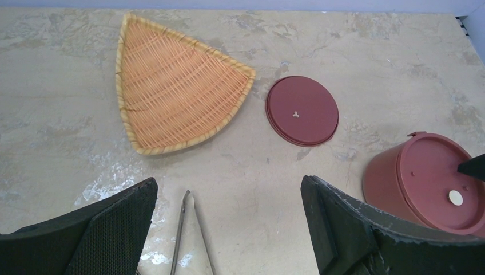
Determine the 3D coordinates of the lid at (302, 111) in the camera frame, defined as x right, y down, z forward, and express them in cm. [10.4, -5.0, 45.4]
